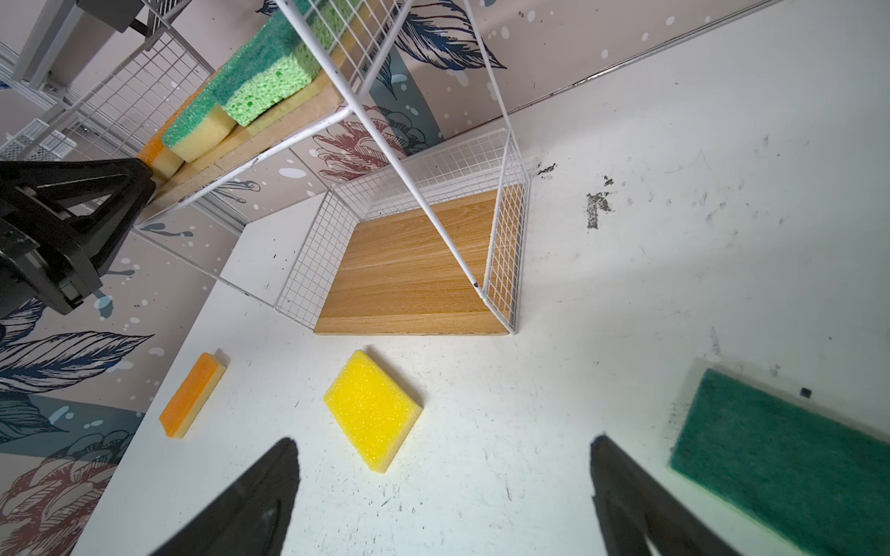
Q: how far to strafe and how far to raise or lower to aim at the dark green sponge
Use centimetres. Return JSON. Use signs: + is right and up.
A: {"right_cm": 19.5, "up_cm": -8.4}
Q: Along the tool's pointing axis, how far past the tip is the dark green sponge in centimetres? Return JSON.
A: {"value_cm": 4.5}
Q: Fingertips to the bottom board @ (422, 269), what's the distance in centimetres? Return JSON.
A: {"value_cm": 31.4}
